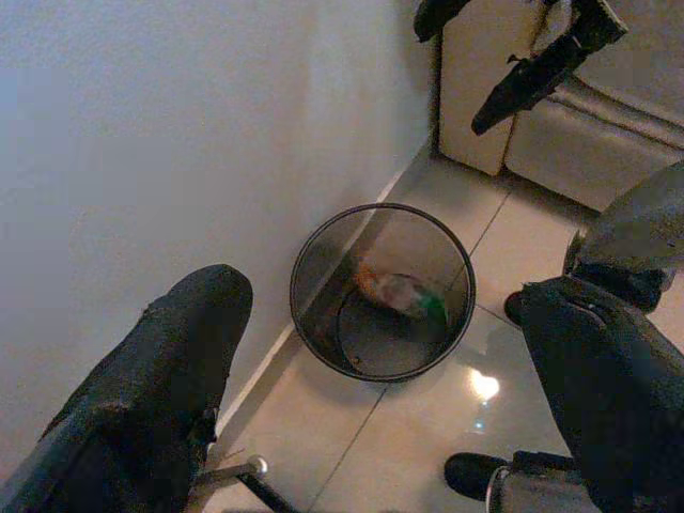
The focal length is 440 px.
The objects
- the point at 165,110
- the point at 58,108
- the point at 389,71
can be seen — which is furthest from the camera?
the point at 389,71

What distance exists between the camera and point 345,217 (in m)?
0.671

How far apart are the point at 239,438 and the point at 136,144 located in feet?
2.003

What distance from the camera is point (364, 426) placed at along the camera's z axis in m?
0.765

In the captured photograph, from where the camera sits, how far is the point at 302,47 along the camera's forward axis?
0.429 m

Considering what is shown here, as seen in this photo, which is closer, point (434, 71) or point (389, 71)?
point (389, 71)

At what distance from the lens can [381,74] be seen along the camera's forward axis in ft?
1.915

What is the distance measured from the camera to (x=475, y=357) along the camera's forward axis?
0.801 m

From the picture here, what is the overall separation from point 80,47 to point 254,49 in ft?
0.502

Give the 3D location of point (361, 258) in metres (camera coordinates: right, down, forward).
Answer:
(0.025, -0.005, 0.812)

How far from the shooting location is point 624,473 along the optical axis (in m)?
0.067

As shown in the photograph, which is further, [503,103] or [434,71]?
[434,71]

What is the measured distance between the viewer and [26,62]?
23.6cm

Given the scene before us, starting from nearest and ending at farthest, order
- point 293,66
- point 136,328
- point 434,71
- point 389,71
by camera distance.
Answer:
point 136,328 → point 293,66 → point 389,71 → point 434,71

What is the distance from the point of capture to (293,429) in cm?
77.5

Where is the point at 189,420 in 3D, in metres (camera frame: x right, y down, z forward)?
(-0.026, 0.026, 0.072)

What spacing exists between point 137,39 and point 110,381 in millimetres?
292

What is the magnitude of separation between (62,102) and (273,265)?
35.7 centimetres

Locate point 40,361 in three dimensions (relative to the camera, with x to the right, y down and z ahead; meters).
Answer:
(-0.241, 0.078, 0.338)

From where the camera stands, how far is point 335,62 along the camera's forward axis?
19.09 inches

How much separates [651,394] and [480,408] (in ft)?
2.526

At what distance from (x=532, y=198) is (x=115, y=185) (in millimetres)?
790
